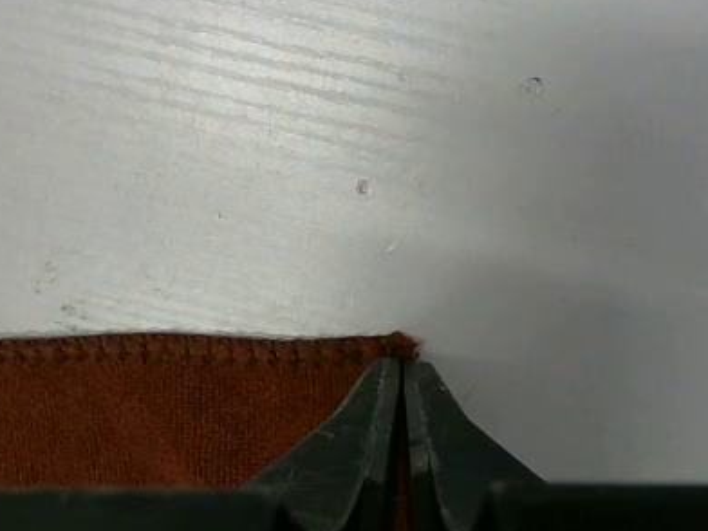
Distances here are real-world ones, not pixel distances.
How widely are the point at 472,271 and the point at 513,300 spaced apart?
0.034ft

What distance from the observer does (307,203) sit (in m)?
0.15

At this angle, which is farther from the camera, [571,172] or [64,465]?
[64,465]

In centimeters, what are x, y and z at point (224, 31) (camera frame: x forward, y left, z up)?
(14.3, 2.5, 4.6)

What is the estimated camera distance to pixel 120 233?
6.07 inches

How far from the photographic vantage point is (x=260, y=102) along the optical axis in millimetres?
144

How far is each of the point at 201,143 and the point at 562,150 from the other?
0.07 metres

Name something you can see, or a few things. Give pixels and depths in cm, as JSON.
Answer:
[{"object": "cloth", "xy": [64, 414], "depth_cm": 16.4}]

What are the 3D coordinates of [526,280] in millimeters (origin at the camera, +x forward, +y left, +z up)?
(143, -35, -3)

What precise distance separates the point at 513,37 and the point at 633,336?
0.211 ft

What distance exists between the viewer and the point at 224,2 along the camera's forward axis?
14.2 cm

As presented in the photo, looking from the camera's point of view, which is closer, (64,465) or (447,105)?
(447,105)

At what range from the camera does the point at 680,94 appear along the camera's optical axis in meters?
0.13

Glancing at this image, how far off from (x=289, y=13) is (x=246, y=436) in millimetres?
89

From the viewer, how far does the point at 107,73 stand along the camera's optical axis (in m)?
0.15

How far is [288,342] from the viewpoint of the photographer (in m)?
0.15

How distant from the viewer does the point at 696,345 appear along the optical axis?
14.0 centimetres
